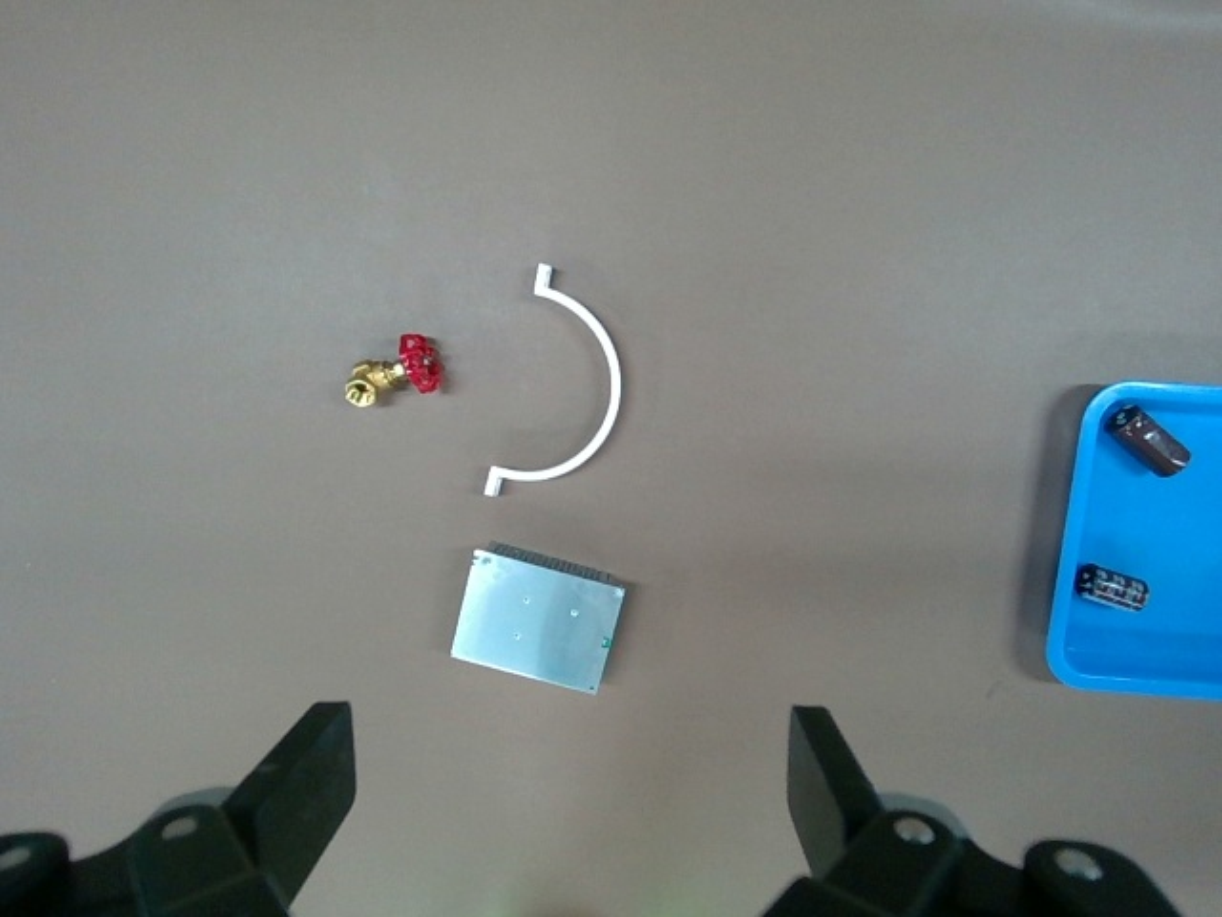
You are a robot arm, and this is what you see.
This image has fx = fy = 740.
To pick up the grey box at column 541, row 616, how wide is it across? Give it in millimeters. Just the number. 131
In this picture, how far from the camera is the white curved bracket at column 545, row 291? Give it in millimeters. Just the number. 608
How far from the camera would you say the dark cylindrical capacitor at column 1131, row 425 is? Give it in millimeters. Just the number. 597
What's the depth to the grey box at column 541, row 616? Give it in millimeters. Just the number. 627
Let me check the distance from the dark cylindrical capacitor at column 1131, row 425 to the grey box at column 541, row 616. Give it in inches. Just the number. 20.1
